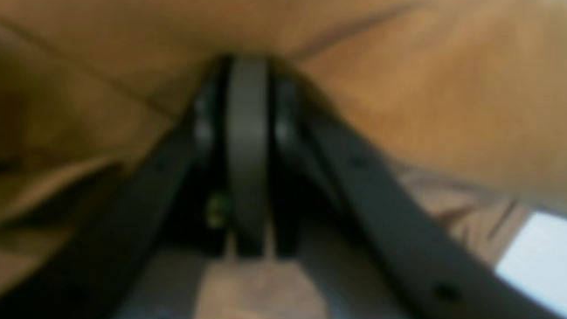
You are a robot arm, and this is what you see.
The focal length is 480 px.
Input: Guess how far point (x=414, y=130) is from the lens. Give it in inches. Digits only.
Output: 4.9
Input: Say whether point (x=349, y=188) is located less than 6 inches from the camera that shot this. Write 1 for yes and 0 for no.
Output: 1
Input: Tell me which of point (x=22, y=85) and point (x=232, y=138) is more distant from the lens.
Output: point (x=22, y=85)
